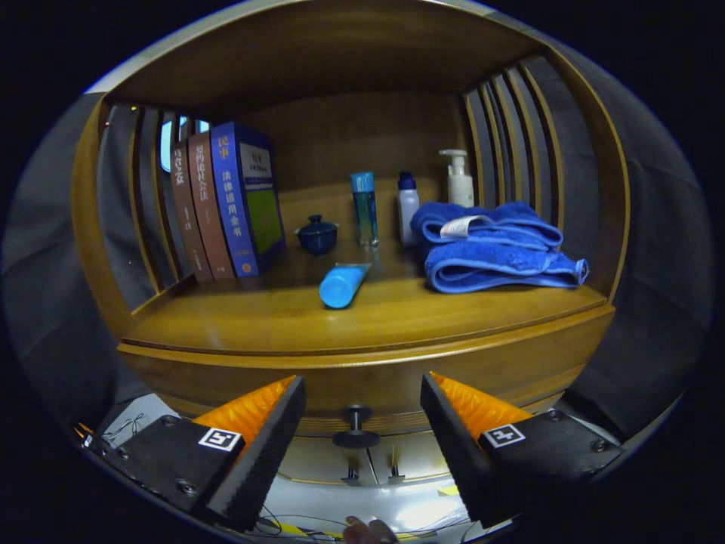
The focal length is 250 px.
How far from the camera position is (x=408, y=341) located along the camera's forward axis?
15.9cm

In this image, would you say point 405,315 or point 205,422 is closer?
point 205,422

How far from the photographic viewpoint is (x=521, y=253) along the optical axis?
0.623 feet

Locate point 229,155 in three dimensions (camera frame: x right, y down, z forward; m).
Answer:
(-0.188, -0.193, 0.277)

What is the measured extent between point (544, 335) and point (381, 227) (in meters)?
0.381

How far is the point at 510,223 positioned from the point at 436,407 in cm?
21.6

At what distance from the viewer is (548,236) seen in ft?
0.685

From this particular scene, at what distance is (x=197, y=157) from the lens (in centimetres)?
26.6

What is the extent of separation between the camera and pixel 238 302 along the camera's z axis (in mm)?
250

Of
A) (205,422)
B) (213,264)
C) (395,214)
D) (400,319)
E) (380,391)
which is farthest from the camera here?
(395,214)

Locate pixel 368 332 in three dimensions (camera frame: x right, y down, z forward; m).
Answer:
(0.004, 0.051, 0.176)

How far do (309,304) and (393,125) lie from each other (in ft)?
1.370

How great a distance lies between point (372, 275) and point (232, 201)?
23.3 centimetres

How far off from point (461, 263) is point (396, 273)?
3.74 inches

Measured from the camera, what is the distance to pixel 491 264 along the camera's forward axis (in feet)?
0.642

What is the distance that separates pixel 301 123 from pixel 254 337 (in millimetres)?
466

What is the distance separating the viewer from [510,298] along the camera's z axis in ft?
0.631

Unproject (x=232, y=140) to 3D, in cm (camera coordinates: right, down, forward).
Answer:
(-18.4, -21.9, 26.9)

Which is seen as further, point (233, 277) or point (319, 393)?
point (233, 277)

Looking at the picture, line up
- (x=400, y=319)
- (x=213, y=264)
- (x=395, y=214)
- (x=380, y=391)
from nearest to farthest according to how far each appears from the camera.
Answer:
(x=380, y=391)
(x=400, y=319)
(x=213, y=264)
(x=395, y=214)

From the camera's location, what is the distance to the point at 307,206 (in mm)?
471

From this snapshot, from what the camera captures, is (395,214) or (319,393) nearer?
(319,393)

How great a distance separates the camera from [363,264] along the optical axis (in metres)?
0.304
